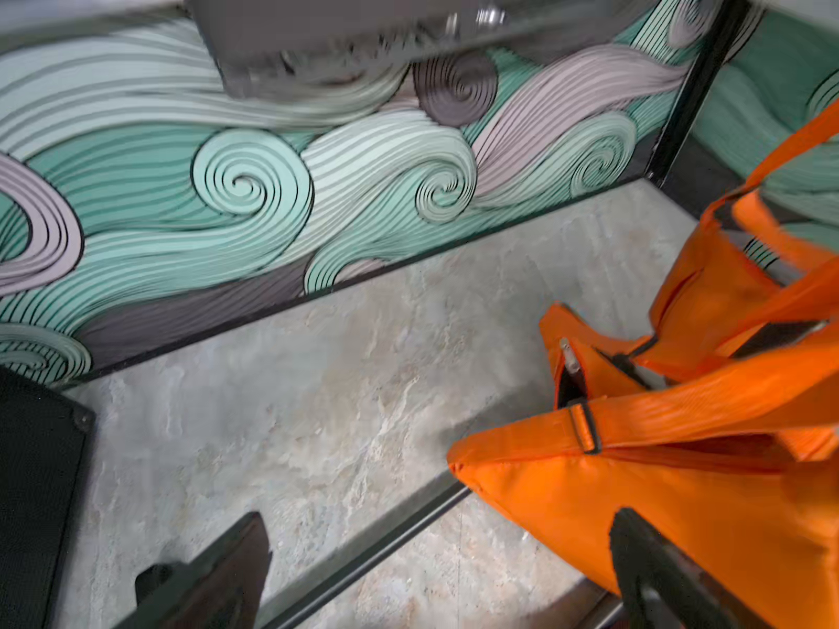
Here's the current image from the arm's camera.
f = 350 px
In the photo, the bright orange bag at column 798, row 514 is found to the right of the gripper.
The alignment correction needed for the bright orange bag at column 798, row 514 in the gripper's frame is 15 cm right and 4 cm down.
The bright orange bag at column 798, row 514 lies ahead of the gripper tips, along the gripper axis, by 3 cm.
